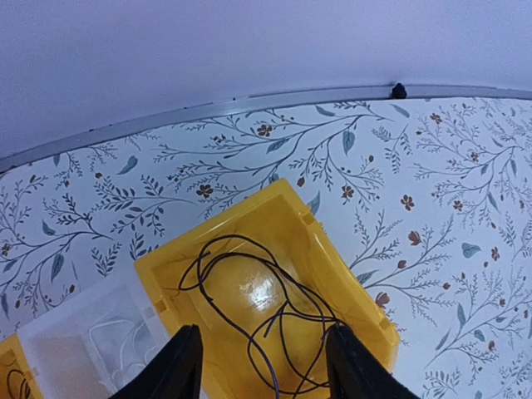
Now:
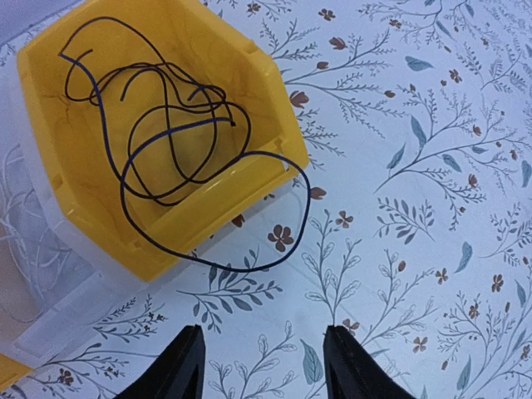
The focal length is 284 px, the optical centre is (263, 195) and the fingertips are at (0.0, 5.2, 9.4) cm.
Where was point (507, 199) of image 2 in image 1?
[514, 352]
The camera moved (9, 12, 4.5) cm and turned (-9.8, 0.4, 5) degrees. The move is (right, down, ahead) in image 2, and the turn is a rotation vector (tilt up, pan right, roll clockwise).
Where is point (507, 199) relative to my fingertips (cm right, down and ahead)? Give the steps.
Same point in image 1: (514, 352)
Lens distortion: too large to triangulate
Depth ≈ 19.6 cm
Right of the camera ≈ 22.7 cm
Down from the camera ≈ 0.3 cm
Offset = (right, down, depth) − fingertips = (22.7, 0.3, 19.6) − (0.0, 5.2, 9.4) = (22.7, -4.9, 10.2) cm
Between the fingers? no
